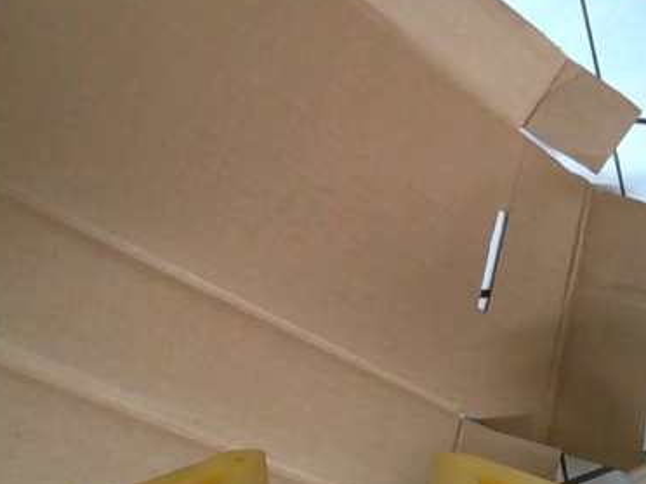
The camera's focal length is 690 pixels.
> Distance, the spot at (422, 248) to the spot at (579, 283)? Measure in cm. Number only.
11.1
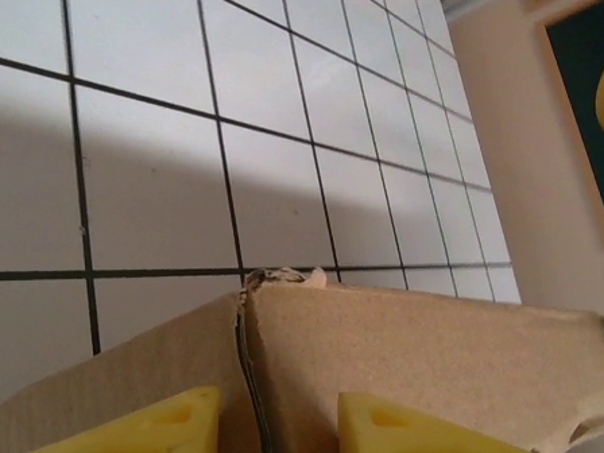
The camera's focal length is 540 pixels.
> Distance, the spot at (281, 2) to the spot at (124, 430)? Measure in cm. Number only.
42.2
